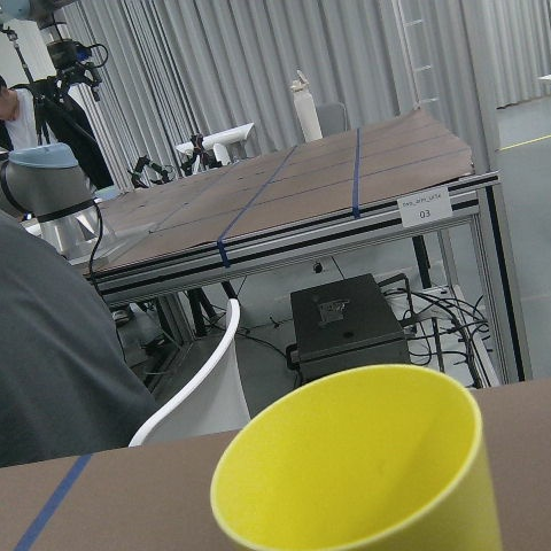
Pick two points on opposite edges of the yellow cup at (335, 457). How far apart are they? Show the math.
True span ≈ 8.5 cm
Edges: (222, 457), (486, 457)
Span in the image = 486 - 222 = 264 px
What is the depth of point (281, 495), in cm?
19.0
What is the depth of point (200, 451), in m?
0.319
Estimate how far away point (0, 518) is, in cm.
31.4
